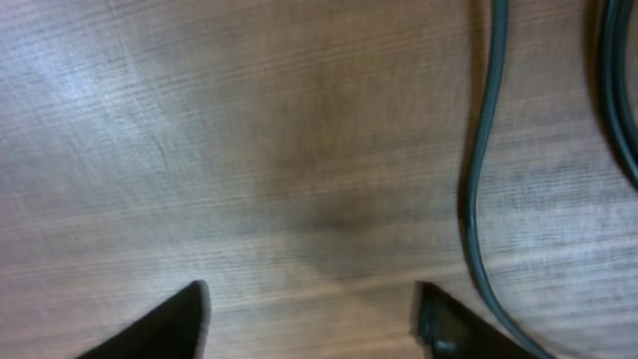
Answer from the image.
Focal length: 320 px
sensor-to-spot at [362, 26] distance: 97 mm
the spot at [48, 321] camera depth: 146 mm
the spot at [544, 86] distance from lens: 98 mm
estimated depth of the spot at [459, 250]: 118 mm
